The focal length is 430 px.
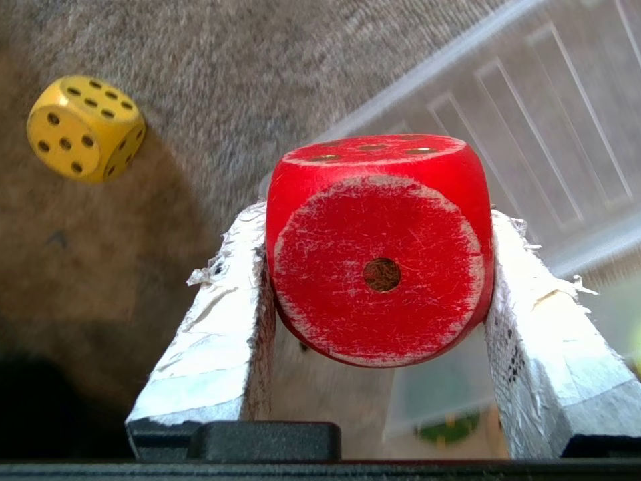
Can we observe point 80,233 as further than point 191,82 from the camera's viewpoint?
Yes

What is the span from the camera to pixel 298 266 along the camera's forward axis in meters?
0.097

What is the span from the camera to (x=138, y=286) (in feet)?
1.255

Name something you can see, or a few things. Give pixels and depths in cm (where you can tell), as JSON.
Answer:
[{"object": "yellow die", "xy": [86, 129], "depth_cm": 26.2}, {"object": "red die", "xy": [378, 254], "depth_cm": 9.4}, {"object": "ribbed clear lid", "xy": [545, 134]}]

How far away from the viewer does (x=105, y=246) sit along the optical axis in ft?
1.204

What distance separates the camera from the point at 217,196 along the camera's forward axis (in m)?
0.329

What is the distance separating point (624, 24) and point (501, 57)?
0.219ft

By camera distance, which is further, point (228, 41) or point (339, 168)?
point (228, 41)

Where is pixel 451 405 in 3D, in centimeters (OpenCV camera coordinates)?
(9.6, 12.1, 31.2)

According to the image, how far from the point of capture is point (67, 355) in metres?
0.440

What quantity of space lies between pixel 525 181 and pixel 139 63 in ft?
0.880

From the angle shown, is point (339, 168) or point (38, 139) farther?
point (38, 139)

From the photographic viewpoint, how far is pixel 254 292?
96 millimetres

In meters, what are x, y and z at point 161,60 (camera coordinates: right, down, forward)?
(-0.103, -0.118, 0.286)

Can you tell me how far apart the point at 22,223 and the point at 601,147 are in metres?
0.441

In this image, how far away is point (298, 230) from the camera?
0.306ft

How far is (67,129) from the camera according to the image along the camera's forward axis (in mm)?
264

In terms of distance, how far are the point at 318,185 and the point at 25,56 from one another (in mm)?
308
